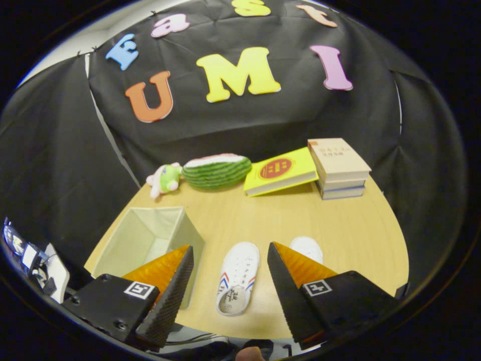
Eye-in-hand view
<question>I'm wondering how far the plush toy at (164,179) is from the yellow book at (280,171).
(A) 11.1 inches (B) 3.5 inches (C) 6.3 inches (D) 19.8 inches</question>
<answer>(D)</answer>
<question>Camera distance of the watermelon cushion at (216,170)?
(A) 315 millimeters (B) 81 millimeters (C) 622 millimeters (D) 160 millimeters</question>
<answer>(C)</answer>
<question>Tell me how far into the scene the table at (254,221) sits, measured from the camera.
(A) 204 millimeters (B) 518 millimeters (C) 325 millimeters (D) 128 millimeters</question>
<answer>(B)</answer>
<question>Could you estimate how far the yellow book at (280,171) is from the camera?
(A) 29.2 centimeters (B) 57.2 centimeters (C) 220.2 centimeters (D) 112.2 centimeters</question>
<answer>(B)</answer>
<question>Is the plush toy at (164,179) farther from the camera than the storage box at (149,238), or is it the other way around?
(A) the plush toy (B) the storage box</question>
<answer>(A)</answer>
